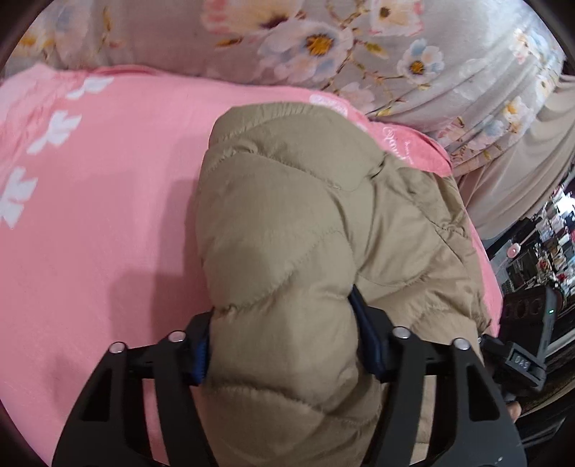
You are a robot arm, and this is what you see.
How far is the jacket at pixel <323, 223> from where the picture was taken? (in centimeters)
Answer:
Its depth is about 10.2 cm.
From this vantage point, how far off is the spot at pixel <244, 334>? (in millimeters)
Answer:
The depth is 73 mm.
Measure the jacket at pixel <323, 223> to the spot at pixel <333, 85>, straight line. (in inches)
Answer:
Just about 22.5 in.
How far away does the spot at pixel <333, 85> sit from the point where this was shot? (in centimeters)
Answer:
Roughly 49.7 cm from the viewpoint.
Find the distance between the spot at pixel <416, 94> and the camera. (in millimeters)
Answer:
Roughly 486 mm.
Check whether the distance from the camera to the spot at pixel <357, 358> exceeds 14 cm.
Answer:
No.
